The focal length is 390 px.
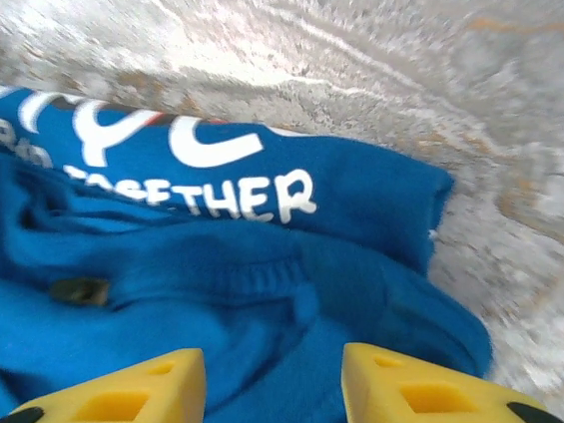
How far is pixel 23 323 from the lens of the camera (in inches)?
4.75

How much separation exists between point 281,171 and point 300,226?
1.7 centimetres

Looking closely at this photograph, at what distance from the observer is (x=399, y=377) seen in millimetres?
73

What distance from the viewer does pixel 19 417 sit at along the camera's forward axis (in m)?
0.061

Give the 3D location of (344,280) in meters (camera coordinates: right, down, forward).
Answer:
(0.017, 0.018, 0.104)

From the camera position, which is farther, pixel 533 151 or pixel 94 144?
pixel 94 144

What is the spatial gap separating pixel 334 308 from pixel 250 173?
1.76 inches

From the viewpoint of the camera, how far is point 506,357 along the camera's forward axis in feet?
0.371

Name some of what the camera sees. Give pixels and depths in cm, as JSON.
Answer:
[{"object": "small dark label", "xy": [78, 291], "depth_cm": 12.3}]

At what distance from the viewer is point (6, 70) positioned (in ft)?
0.578

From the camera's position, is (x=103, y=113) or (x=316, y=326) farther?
(x=103, y=113)

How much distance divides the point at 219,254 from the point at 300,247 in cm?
2.5

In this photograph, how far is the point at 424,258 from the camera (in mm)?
107

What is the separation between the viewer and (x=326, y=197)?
109mm

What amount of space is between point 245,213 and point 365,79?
0.184 feet

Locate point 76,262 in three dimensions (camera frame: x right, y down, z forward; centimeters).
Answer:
(-6.9, 1.7, 12.8)

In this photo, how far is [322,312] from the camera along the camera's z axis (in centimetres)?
10.4
